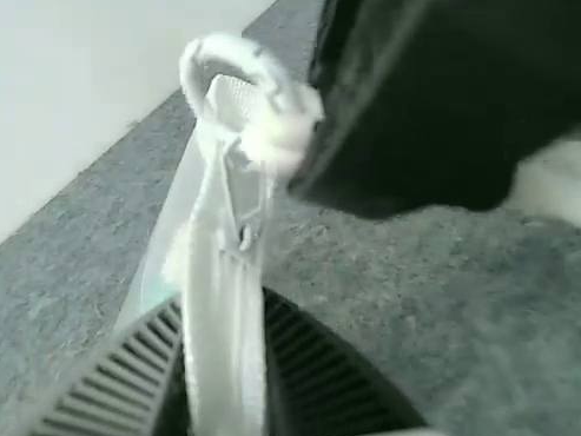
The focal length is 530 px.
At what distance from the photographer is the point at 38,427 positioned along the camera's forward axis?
7.9cm

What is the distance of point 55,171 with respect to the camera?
0.550 m

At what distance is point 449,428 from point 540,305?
2.53 inches

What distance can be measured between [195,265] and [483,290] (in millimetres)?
174

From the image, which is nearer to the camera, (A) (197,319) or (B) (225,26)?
(A) (197,319)

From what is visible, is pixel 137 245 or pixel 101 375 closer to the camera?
pixel 101 375

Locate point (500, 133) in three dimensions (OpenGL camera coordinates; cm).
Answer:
(2.6, 1.0, -6.7)

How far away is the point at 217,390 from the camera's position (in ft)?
0.319

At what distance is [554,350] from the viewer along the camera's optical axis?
21.8cm

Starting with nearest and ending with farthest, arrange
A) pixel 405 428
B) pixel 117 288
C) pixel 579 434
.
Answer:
1. pixel 405 428
2. pixel 579 434
3. pixel 117 288

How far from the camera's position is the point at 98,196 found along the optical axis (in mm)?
499

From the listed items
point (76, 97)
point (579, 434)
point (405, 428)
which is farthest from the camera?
point (76, 97)

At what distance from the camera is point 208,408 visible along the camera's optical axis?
0.313ft

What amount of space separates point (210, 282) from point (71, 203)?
0.457 m

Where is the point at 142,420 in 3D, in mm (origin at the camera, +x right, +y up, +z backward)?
(-23, -31, -80)

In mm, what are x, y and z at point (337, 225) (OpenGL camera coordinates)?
(26, -4, -300)

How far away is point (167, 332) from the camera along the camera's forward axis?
10.2 cm

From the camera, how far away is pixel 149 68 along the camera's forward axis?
0.571 metres

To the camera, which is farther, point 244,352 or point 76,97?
point 76,97

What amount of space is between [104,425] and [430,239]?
215mm

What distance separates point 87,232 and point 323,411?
42.7 cm

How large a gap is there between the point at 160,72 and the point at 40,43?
130 mm

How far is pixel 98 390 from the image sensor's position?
8.7 cm
